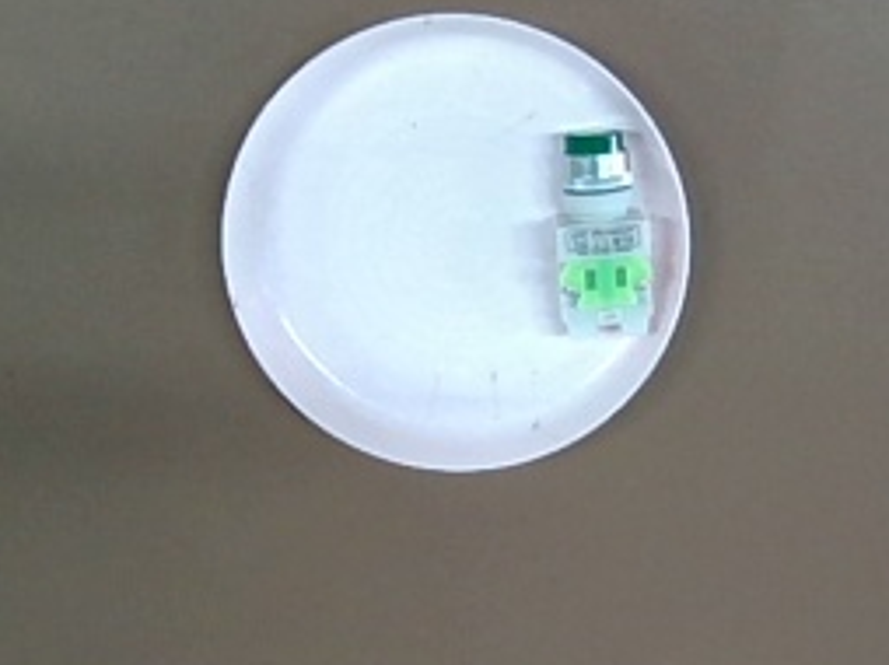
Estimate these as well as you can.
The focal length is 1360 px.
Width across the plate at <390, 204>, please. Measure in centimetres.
It's about 18.6 centimetres across.
